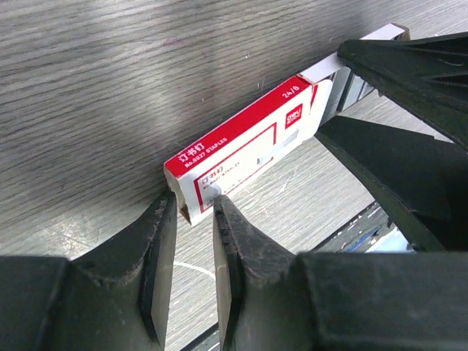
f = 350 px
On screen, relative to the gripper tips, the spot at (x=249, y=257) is lower.
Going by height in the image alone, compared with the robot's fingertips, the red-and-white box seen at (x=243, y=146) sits higher.
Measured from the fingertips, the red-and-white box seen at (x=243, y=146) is 32 mm away.
